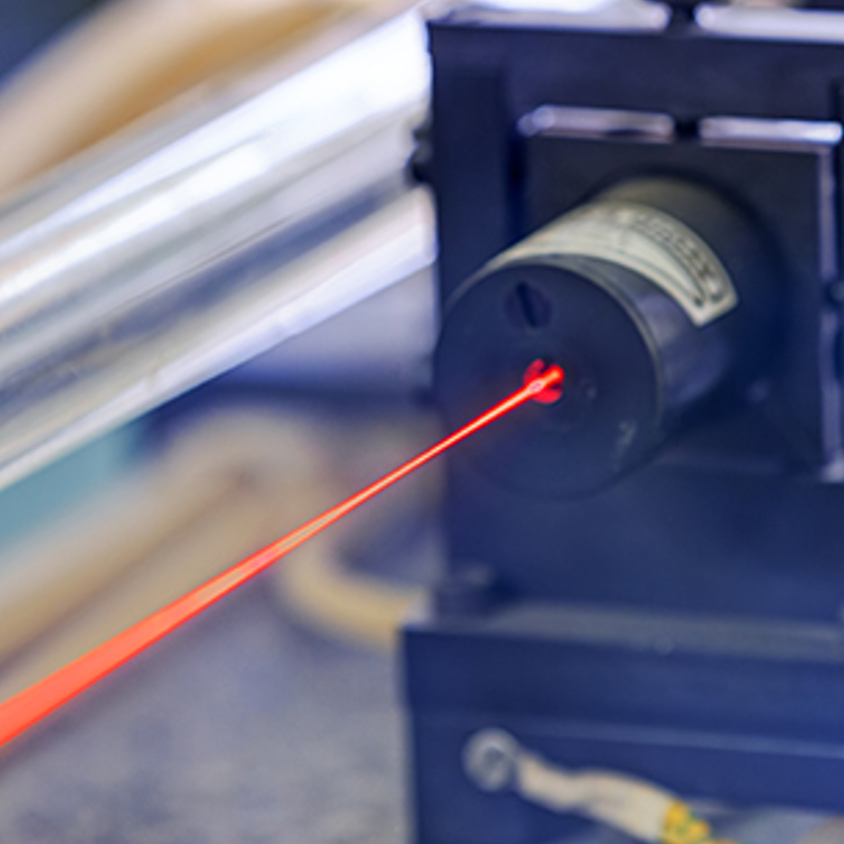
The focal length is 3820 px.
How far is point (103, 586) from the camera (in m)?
0.85
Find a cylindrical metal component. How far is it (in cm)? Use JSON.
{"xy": [608, 332], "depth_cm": 61.8}
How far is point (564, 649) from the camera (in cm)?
68.5
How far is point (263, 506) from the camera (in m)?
0.89
